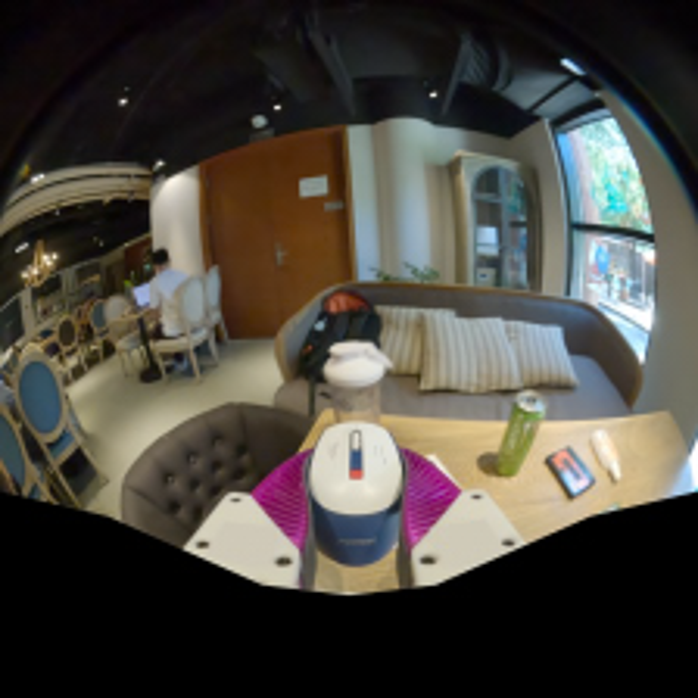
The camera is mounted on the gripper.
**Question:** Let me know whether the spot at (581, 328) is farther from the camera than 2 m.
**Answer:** No.

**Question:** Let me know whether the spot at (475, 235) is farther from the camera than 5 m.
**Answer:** No.

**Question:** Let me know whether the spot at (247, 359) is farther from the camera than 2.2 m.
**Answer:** Yes.

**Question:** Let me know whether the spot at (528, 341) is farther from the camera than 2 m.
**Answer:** No.

